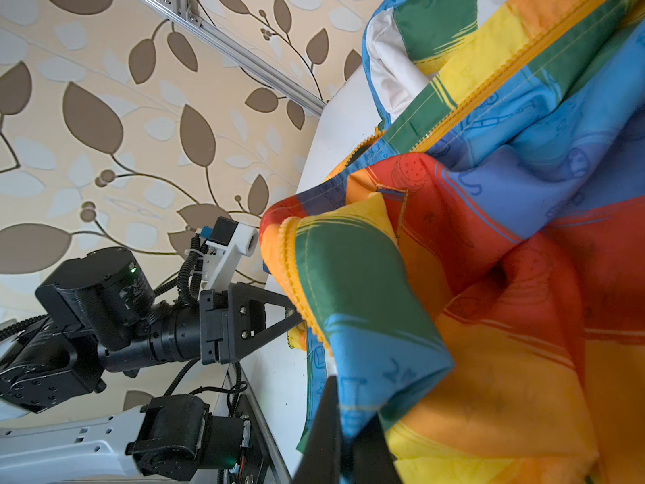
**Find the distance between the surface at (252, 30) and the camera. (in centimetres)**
69.8

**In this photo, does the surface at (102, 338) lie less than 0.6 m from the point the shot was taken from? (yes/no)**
yes

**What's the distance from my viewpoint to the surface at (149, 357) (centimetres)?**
28.8

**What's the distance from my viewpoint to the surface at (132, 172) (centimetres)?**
68.0

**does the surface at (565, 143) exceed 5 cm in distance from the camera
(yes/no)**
yes

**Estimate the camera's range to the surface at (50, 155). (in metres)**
0.625

